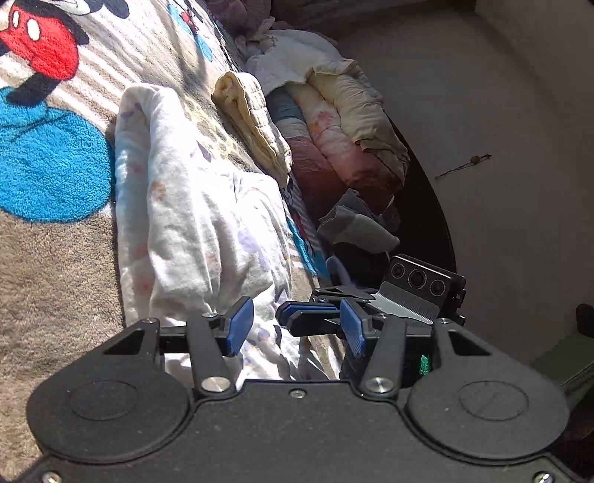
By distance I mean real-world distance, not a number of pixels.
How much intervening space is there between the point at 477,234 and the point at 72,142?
61.20 inches

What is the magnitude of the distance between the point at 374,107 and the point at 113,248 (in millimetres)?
934

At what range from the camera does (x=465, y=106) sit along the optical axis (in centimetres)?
132.5

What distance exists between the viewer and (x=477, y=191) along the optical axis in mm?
1263

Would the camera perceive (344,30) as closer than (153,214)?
No

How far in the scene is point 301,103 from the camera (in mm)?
911

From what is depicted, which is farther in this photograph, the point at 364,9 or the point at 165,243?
the point at 364,9

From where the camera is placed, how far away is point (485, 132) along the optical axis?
1.27 metres

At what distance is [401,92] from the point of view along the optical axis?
1.44 metres

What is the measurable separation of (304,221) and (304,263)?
222 mm

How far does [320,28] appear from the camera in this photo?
147.7 centimetres

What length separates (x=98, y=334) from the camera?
0.313 feet

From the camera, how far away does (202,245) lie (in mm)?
137

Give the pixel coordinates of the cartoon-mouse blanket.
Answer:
[48,175]

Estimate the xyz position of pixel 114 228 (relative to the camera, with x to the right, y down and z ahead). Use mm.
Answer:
(-105, -6, 132)

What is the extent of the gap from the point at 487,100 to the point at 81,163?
1.94 m

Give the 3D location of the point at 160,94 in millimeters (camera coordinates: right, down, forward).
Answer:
(-84, -88, 137)

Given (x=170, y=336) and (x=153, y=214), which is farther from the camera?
(x=153, y=214)
